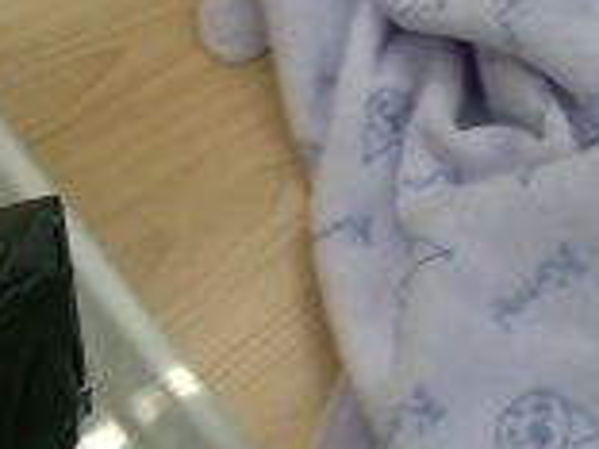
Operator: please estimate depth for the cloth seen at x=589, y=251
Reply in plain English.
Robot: Around 19.4 cm.
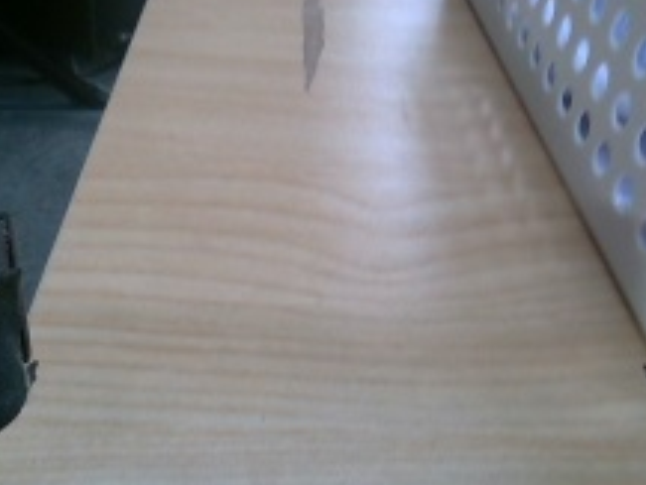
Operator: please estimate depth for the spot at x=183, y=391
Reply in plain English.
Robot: Around 14.1 cm.
